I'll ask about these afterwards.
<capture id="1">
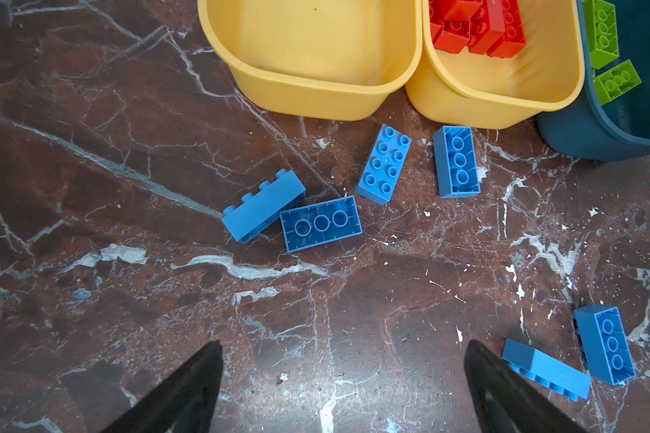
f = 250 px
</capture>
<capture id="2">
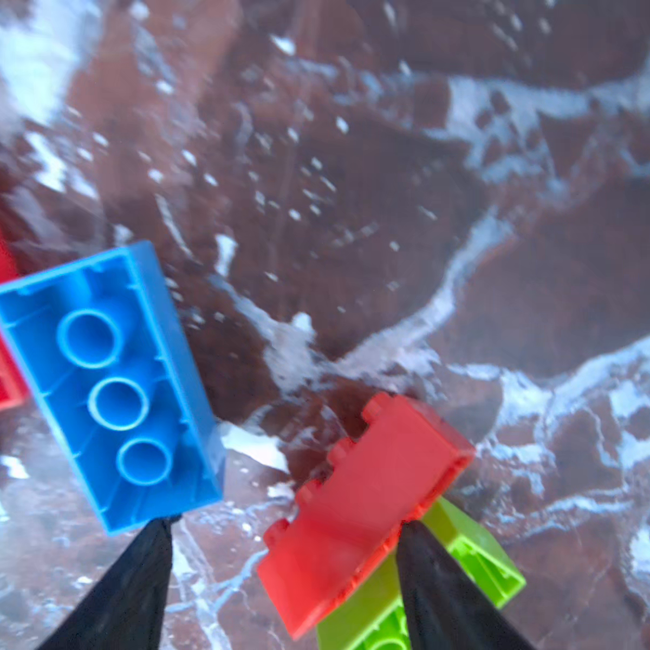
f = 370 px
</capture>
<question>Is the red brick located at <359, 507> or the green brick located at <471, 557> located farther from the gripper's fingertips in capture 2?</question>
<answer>green brick</answer>
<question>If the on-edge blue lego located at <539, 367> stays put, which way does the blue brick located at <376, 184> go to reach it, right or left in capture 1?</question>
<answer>right</answer>
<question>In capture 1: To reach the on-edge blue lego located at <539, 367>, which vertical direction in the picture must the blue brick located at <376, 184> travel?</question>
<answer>down</answer>
